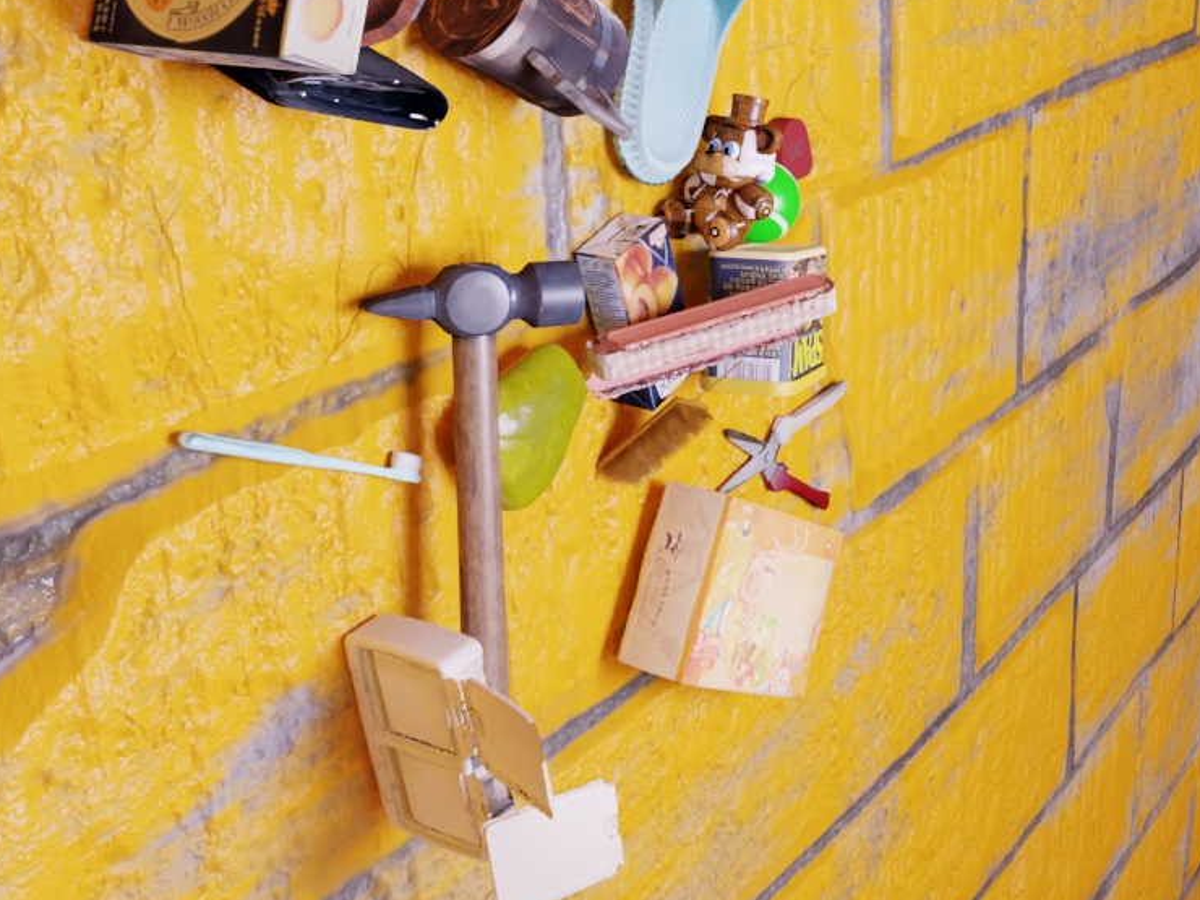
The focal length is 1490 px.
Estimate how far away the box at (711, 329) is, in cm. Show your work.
Edges: (591, 374), (836, 292)
Real span across the view ≈ 17.7 cm
Apparent span = √((836 - 591)² + (374 - 292)²) = 258 px
Distance from the camera = focal length · real span / apparent span = 1490 · 17.7 / 258 = 102.2 cm
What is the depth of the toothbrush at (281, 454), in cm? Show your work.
Edges: (176, 434), (421, 470)
Real span across the view ≈ 14.0 cm
Apparent span = √((421 - 176)² + (470 - 434)²) = 248 px
Distance from the camera = focal length · real span / apparent span = 1490 · 14.0 / 248 = 84.1 cm
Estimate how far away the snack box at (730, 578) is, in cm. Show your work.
Edges: (754, 502), (704, 688)
Real span across the view ≈ 15.3 cm
Apparent span = √((754 - 704)² + (688 - 502)²) = 193 px
Distance from the camera = focal length · real span / apparent span = 1490 · 15.3 / 193 = 118.1 cm
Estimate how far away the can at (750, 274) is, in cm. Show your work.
Edges: (767, 244), (768, 394)
Real span across the view ≈ 11.5 cm
Apparent span = √((768 - 767)² + (394 - 244)²) = 150 px
Distance from the camera = focal length · real span / apparent span = 1490 · 11.5 / 150 = 114.2 cm
